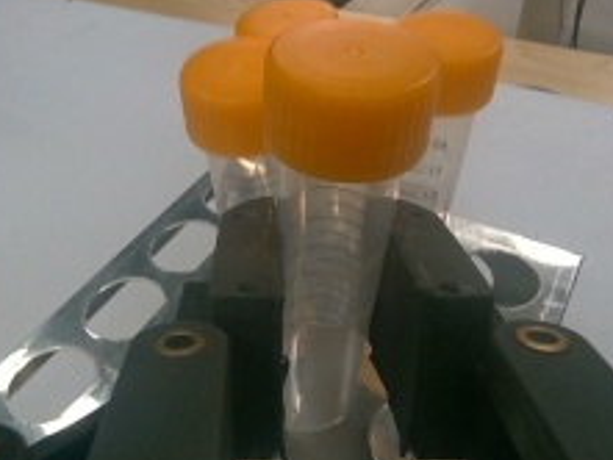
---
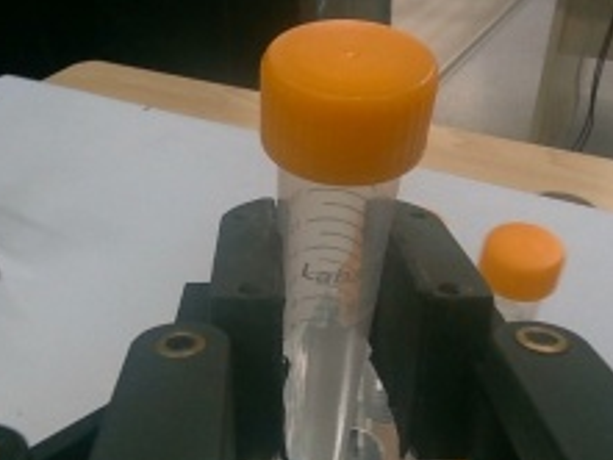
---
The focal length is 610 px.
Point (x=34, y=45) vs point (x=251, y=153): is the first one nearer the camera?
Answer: No.
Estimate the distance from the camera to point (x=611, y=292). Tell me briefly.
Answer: Measured from the camera, point (x=611, y=292) is 32.6 cm away.
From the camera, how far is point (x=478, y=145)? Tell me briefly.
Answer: From the lens, point (x=478, y=145) is about 49.8 cm away.
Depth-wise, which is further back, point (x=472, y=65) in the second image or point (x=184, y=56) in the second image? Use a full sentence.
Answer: Between point (x=472, y=65) in the second image and point (x=184, y=56) in the second image, the greater distance from the camera belongs to point (x=472, y=65) in the second image.
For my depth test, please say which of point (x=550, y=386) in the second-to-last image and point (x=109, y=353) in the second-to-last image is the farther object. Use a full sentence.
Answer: Comparing how far point (x=550, y=386) in the second-to-last image and point (x=109, y=353) in the second-to-last image are from the camera, the farther is point (x=109, y=353) in the second-to-last image.
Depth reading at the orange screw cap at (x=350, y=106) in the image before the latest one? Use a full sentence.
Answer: Seen from the camera, the orange screw cap at (x=350, y=106) in the image before the latest one lies at a depth of 6.3 cm.
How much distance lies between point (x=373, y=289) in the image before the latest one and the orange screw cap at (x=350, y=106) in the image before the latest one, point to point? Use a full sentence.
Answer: As the crow flies, point (x=373, y=289) in the image before the latest one to the orange screw cap at (x=350, y=106) in the image before the latest one is 3.4 cm.
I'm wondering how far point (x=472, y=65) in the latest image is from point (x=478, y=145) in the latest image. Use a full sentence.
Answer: The direct distance between point (x=478, y=145) in the latest image and point (x=472, y=65) in the latest image works out to 194.8 cm.
